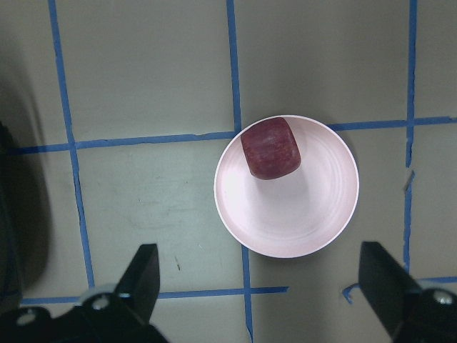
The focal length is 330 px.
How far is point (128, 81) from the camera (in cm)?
46.0
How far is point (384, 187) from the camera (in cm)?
48.0
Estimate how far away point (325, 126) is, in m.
0.438
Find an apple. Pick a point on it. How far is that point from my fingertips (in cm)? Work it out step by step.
Where the fingertips would meet: pixel (258, 251), depth ≈ 15.9 cm
Apple: pixel (272, 153), depth ≈ 39.3 cm
Ahead = object depth − fingertip depth = 39.3 − 15.9 = 23.4 cm
Right of the fingertips ≈ 3.3 cm
Down from the fingertips ≈ -5.9 cm
Distance = √(ahead² + right² + down²) = √(23.4² + 3.3² + (-5.9)²) = 24.4 cm
